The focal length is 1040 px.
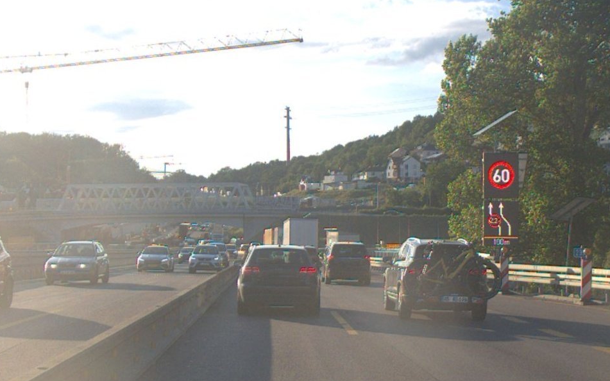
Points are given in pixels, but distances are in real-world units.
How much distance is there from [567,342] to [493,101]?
59.7 m

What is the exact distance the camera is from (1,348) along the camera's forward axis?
14322 mm

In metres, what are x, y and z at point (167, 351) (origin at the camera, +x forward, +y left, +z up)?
(13.55, 1.81, -2.01)

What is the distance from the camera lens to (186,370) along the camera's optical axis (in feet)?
39.6

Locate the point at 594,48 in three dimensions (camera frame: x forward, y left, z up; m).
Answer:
(67.35, -18.67, 8.71)

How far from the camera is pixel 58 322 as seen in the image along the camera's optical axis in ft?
62.9

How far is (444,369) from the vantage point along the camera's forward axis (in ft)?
40.9

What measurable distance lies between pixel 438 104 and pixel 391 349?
213ft

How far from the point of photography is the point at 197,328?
58.7ft

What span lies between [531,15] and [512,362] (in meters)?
57.6

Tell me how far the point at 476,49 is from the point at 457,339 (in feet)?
203

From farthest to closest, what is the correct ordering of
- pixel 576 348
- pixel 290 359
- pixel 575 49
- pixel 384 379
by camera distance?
pixel 575 49, pixel 576 348, pixel 290 359, pixel 384 379

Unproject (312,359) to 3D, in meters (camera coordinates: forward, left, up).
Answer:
(13.41, -0.10, -2.10)

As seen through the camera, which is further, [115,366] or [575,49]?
[575,49]

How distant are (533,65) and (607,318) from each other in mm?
58005

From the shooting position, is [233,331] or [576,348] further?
[233,331]

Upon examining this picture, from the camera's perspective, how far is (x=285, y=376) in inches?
455

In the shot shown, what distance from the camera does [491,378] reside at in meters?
11.9

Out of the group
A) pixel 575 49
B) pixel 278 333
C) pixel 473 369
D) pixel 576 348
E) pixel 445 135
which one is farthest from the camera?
pixel 445 135

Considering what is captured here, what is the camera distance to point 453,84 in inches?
2979

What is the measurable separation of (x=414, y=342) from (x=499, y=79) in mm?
62991

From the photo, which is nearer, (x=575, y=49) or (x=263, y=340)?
(x=263, y=340)

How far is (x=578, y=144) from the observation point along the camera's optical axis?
74.2 metres
